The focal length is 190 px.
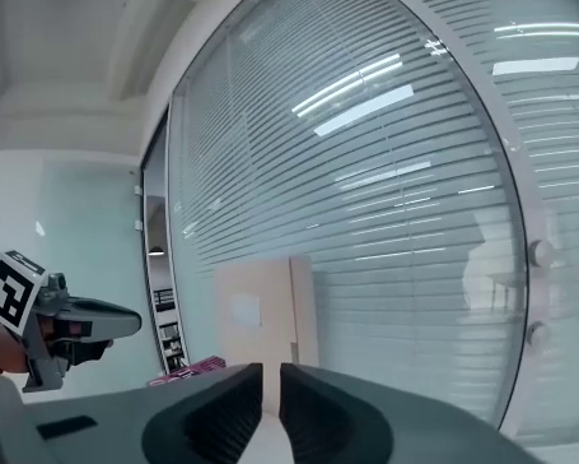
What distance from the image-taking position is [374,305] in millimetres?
291

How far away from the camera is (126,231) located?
1.385 meters

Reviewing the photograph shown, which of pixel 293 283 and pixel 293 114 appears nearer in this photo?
pixel 293 283

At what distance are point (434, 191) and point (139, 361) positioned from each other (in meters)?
2.084

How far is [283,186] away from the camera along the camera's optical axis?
431mm

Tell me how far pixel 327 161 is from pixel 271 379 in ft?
1.417

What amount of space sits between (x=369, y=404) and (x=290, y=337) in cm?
25.3

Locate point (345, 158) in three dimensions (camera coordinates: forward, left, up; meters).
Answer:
(0.343, -0.101, 0.133)

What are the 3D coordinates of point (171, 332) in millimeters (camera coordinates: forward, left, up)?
(1461, 1126, -927)

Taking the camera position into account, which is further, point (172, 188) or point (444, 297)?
point (172, 188)

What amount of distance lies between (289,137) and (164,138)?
4.614 feet

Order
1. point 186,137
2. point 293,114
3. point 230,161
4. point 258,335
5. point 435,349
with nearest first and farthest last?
point 435,349 → point 258,335 → point 293,114 → point 230,161 → point 186,137

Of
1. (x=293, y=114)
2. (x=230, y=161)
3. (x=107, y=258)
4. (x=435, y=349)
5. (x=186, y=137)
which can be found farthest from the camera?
(x=107, y=258)

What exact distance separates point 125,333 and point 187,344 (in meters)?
0.782

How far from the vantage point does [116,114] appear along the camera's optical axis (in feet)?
5.007

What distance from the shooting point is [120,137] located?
4.964ft

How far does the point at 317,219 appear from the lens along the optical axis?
1.219ft

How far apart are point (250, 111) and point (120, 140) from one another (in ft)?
6.511

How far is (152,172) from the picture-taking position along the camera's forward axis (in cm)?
163.2

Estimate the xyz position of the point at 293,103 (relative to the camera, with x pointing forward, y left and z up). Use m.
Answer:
(0.424, -0.014, 0.301)

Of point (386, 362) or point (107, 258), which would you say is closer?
point (386, 362)

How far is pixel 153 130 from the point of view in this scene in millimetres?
1254

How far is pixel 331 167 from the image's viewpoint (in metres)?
0.359
